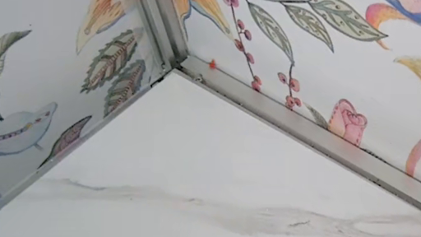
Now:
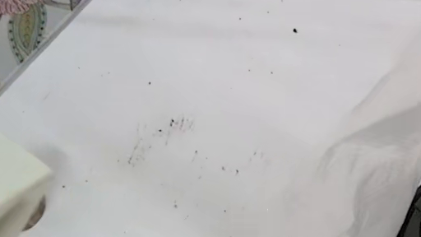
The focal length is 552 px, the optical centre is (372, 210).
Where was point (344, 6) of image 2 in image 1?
out of view
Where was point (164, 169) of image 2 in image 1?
out of view
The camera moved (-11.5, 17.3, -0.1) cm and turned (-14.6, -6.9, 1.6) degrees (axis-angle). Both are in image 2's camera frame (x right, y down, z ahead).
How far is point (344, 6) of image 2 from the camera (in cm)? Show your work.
Match in image 1: out of view, so can't triangulate
Depth by eye ~ 51.7 cm
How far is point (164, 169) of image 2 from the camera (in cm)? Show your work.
Match in image 1: out of view, so can't triangulate
Depth by eye ~ 47.9 cm
